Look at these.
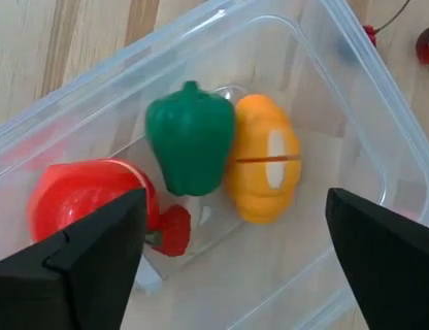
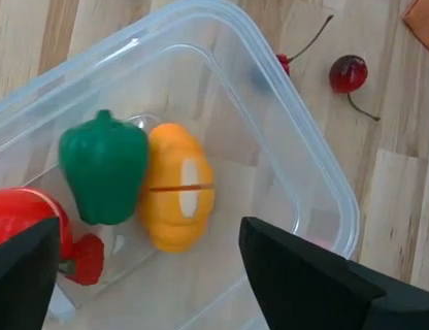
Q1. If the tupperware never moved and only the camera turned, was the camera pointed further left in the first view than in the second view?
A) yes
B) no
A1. A

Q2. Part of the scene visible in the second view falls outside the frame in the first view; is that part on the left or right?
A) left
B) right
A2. B

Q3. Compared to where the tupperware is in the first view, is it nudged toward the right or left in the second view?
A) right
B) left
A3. B

